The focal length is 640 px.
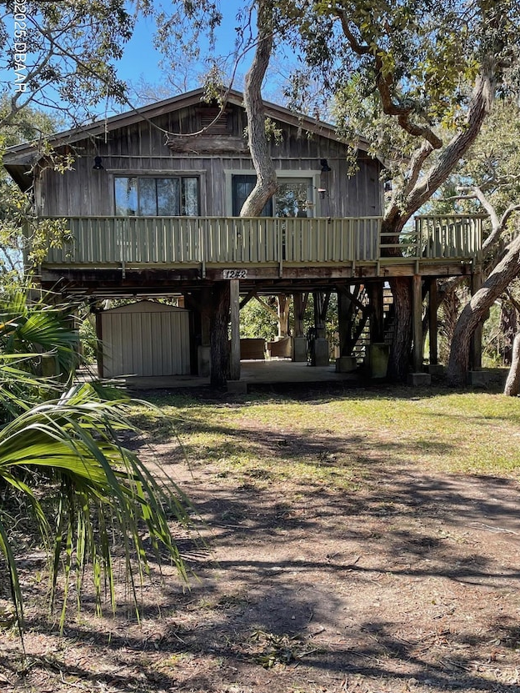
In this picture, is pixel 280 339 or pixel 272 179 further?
pixel 280 339

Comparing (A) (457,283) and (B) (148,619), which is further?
(A) (457,283)

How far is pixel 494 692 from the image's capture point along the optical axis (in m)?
2.91

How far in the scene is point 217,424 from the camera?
406 inches

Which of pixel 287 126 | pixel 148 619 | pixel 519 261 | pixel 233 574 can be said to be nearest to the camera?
pixel 148 619

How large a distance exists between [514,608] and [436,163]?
11.9m

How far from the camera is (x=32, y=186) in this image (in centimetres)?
1502

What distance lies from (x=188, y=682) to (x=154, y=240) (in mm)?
11738

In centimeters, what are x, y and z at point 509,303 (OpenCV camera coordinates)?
(935, -159, 2411)

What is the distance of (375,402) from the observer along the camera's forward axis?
12.4 meters

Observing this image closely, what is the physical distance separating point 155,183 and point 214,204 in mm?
1543

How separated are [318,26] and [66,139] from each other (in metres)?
6.82

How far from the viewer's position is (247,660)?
3.21 metres

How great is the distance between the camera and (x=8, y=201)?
12.9 meters

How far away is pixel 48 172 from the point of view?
15.4 meters

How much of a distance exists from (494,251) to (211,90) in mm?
11413

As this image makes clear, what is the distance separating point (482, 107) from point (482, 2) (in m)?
4.42

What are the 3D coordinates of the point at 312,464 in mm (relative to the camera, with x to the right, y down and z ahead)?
(616, 1377, 7492)

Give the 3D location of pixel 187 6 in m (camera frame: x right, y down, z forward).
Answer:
(-1.24, -5.86, 11.12)

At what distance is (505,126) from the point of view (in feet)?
62.1

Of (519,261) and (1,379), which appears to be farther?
(519,261)

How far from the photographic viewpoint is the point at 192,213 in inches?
637

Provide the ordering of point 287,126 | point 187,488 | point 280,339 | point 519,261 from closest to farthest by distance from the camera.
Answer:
point 187,488 → point 519,261 → point 287,126 → point 280,339
